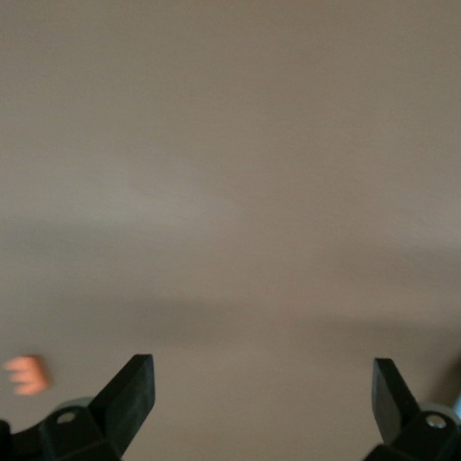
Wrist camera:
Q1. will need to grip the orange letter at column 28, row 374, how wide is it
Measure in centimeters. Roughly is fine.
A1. 3 cm

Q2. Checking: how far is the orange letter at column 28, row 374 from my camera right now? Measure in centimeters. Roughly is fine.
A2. 32 cm

